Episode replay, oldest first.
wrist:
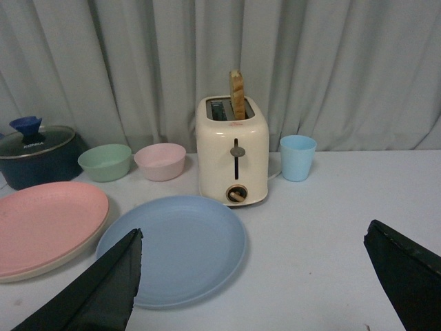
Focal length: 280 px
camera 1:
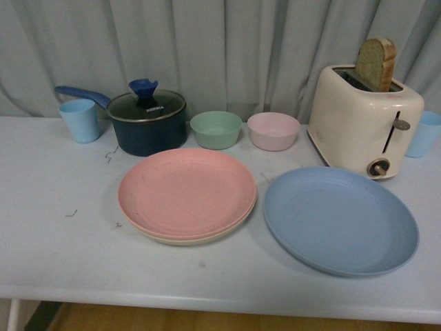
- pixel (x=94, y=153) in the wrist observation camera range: 66 cm
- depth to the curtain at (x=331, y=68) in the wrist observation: 58 cm
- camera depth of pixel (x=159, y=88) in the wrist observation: 62 cm
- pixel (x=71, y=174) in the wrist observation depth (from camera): 62 cm
